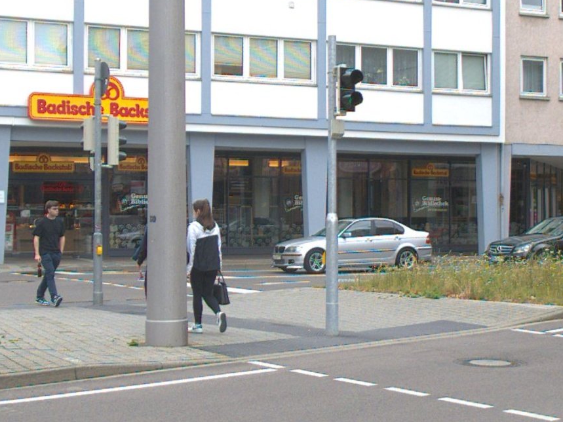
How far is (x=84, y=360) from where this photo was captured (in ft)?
35.1

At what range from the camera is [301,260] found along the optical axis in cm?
2709

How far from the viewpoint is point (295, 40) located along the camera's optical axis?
33356mm

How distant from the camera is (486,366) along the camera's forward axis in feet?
36.1

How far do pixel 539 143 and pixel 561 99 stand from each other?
1.74 m

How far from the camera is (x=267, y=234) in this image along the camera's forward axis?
1442 inches

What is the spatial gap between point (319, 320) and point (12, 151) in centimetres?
2092

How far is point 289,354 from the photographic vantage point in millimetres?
11905

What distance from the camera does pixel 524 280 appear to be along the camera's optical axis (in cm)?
1765

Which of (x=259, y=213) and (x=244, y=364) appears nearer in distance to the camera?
(x=244, y=364)

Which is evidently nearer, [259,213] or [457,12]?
[457,12]

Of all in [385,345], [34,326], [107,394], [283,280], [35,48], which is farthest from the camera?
[35,48]

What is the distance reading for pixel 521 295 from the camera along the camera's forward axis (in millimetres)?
17098

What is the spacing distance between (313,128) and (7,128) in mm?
9436

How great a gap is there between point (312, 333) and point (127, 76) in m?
18.9

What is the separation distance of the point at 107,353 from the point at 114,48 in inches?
816

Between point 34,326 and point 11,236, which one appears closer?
point 34,326

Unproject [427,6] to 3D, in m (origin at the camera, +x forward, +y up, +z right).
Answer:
(35.14, 6.47, 4.86)

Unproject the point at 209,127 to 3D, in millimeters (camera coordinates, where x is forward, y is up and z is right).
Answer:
(32089, 2407, -2195)

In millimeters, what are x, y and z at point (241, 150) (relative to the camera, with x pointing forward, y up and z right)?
(35931, 1967, -1360)

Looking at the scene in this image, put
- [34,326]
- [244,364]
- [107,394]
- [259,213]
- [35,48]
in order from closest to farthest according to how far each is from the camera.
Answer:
[107,394] → [244,364] → [34,326] → [35,48] → [259,213]

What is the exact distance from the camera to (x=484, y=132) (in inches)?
1417

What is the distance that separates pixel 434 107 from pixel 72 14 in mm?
12317
